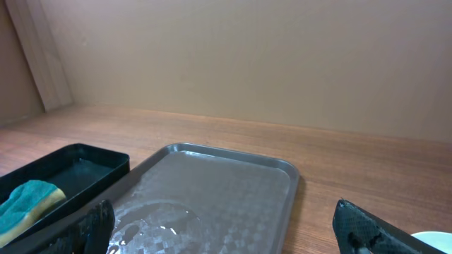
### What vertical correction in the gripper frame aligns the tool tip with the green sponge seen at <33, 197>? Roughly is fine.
Down 18 centimeters.

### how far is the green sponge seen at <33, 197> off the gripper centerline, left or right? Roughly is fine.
Left 31 centimeters.

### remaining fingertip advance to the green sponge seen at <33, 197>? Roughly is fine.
21 centimeters.

